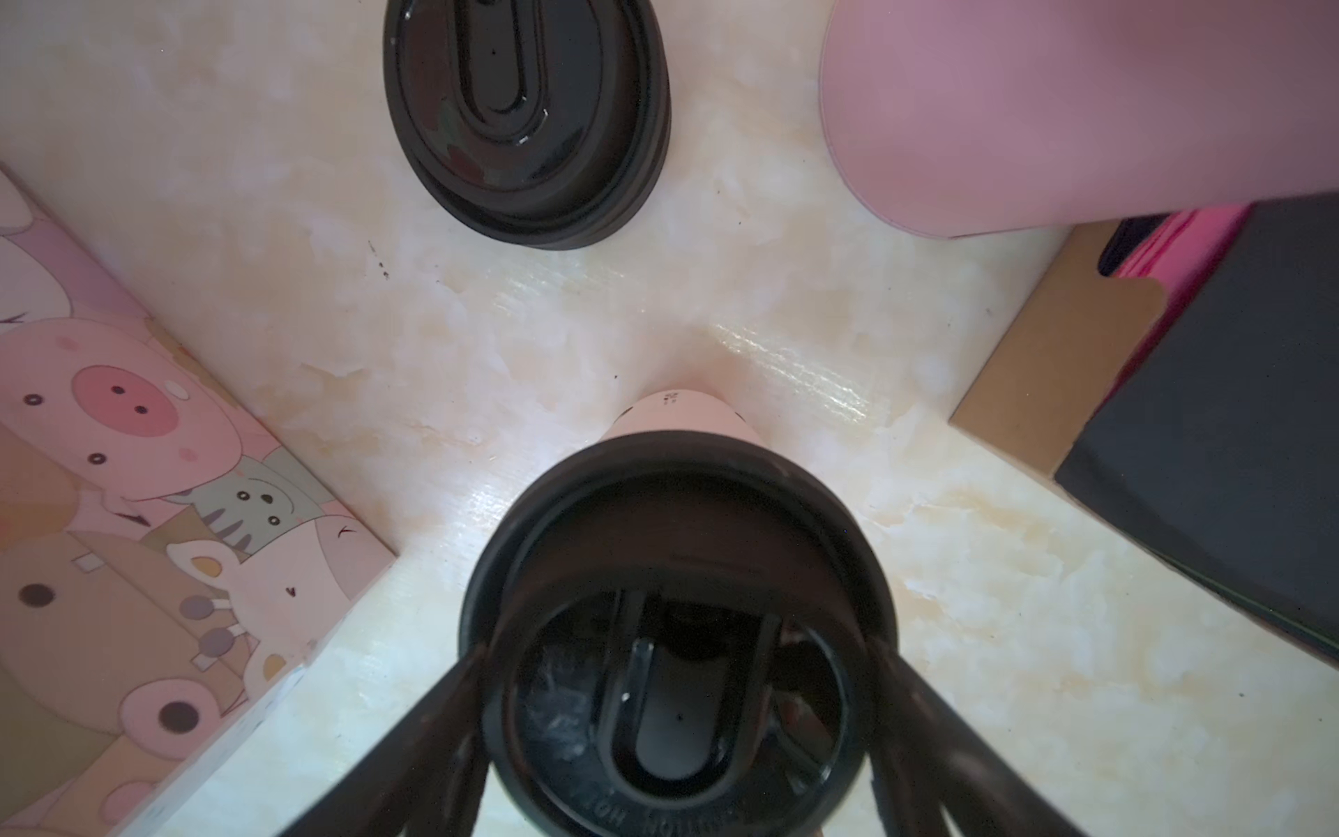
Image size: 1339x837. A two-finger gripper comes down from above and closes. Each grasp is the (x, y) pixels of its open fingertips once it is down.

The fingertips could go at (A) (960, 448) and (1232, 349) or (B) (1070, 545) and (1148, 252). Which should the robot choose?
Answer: B

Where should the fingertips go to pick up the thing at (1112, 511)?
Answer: [[1031, 400], [1123, 430]]

